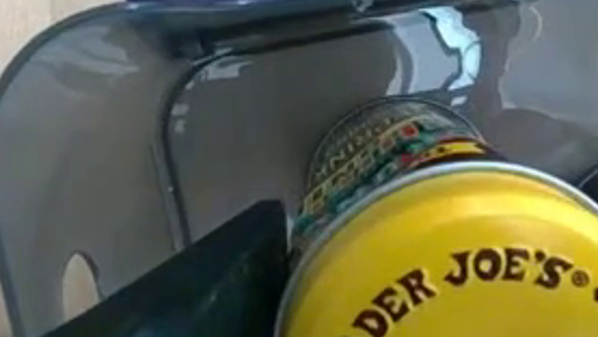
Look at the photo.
<question>Tell me the distance between the camera and pixel x=160, y=273. In inches, please.</question>
<answer>about 3.3 inches</answer>
<question>Tell me the distance between the camera and pixel x=93, y=331. In inches, please.</question>
<answer>about 2.8 inches</answer>
<question>Tell me the distance between the camera and pixel x=553, y=266. In inches, please.</question>
<answer>about 3.0 inches</answer>
<question>Tell me the distance between the camera and pixel x=255, y=65. In inches, please.</question>
<answer>about 7.3 inches</answer>
<question>Tell me the distance between the camera and pixel x=553, y=327. In inches, please.</question>
<answer>about 3.0 inches</answer>
<question>Tell me the distance between the camera and pixel x=311, y=329. In inches, please.</question>
<answer>about 3.1 inches</answer>
